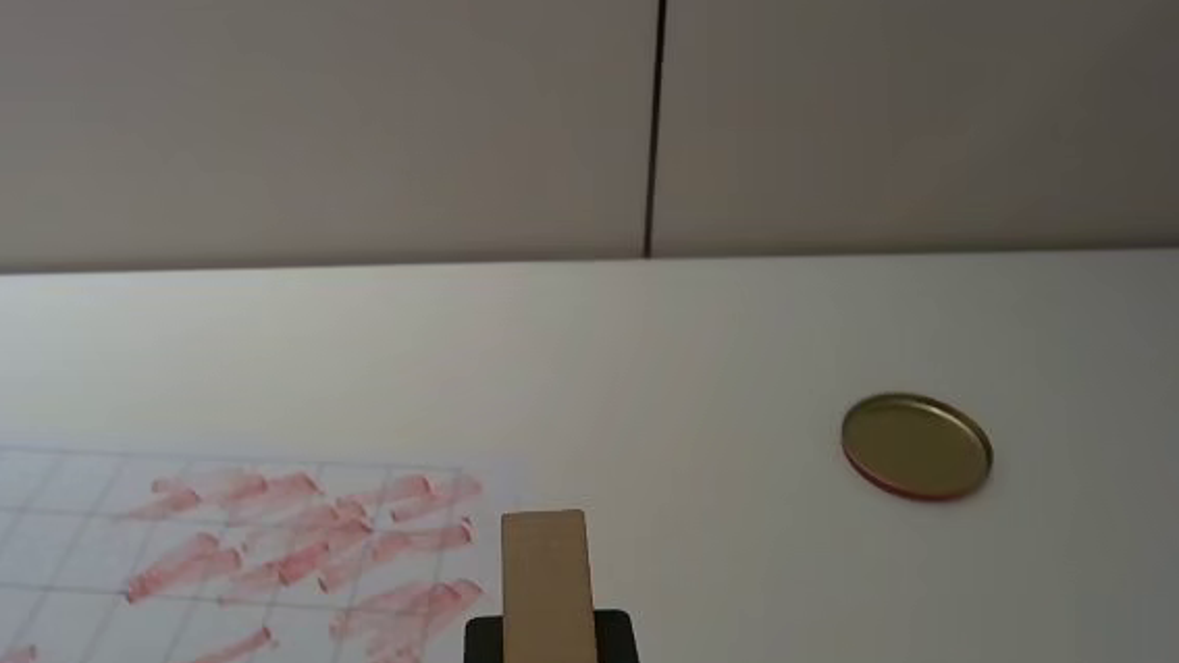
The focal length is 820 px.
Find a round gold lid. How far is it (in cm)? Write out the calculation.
Location: (909, 443)
Edges: (842, 435), (992, 459)
Span in pixels = sqrt((992 - 842)**2 + (459 - 435)**2) = 152 px
Real span ~ 6.6 cm
Depth = focal length * real span / span in pixels = 820 * 6.6 / 152 = 35.6 cm
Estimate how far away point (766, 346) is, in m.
0.431
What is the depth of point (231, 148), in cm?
46.0
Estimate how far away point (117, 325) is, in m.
0.457
